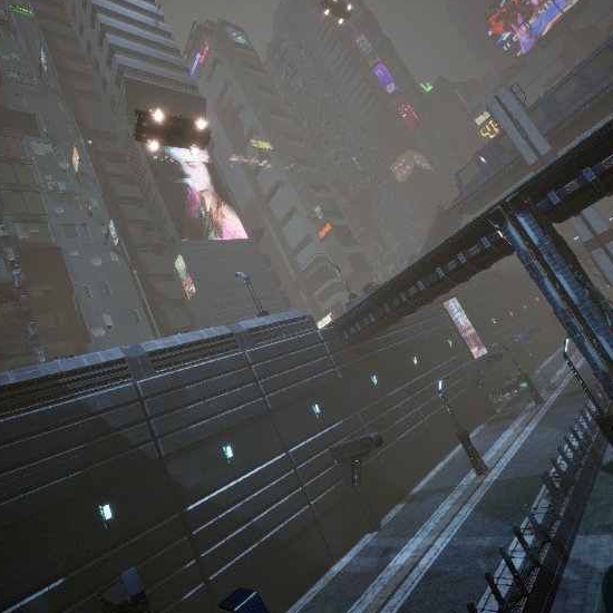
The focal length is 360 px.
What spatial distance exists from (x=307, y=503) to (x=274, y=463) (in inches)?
106

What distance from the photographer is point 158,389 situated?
16.5 m

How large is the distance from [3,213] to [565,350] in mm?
35964

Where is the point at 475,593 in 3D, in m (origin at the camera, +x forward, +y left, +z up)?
(10.94, -5.41, -9.20)

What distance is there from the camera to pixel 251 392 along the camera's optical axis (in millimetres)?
19176

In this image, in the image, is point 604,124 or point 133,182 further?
point 133,182

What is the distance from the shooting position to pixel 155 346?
18.2 metres

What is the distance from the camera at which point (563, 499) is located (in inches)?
503

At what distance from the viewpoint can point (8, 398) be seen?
1381cm

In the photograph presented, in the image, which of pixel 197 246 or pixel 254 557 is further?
pixel 197 246

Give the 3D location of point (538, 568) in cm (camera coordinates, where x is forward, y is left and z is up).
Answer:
(968, -656, -742)

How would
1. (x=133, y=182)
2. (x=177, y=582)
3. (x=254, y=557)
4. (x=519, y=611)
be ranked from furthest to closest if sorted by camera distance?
(x=133, y=182) > (x=254, y=557) > (x=177, y=582) > (x=519, y=611)

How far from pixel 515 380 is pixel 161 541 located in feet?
106

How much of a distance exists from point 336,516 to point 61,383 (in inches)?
587

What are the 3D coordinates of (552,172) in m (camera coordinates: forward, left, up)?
(15.16, -10.22, 5.55)

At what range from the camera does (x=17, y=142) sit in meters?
32.7

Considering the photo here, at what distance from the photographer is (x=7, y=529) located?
11.7 m

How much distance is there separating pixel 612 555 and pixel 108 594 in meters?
15.4

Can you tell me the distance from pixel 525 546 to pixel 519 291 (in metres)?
47.4

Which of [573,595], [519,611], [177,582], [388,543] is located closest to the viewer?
[519,611]

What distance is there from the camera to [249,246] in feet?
133

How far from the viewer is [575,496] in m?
12.6

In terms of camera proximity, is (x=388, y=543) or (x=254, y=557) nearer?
(x=254, y=557)
